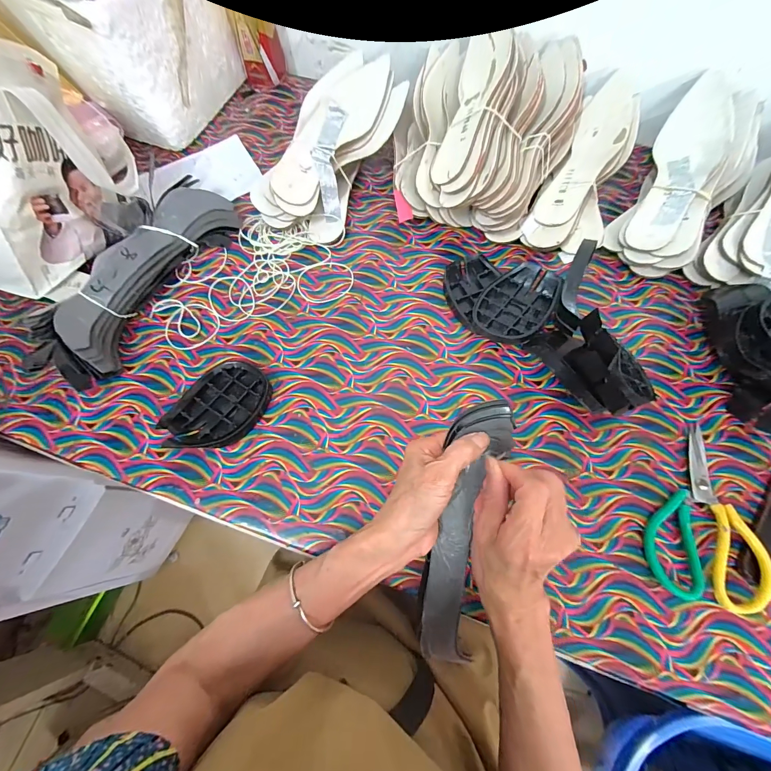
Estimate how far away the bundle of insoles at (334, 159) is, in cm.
51.0
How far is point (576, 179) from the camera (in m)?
0.468
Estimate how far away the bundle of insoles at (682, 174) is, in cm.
47.7
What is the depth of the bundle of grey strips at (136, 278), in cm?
45.6
